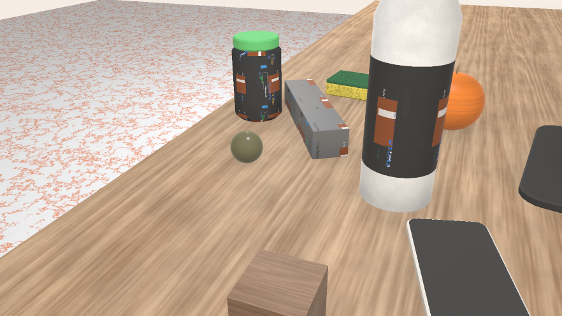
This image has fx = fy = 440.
Input: Compare the depth of the spot at (156,126) and the box at (316,120); which is closer to the camera?
Output: the box at (316,120)
Input: How far away does the jar at (257,75) sit from the point where this was shot?
Output: 62 cm
Input: Which has the larger distance to the camera, the spot at (456,86) or the spot at (448,202)?
Output: the spot at (456,86)
Input: Estimate the camera's range to the ball at (246,146).
Output: 52 cm
Input: How far into the scene is the spot at (524,137), counting from the camera?
Output: 60 cm
Input: Is it more than 100 cm from the camera to the spot at (339,134)? True or false?
Output: false
Input: I want to know how far the spot at (331,107) is from the camera.
Output: 60 cm
Input: How far away does the spot at (535,165) sit from the point where this was shot?
Output: 51 cm
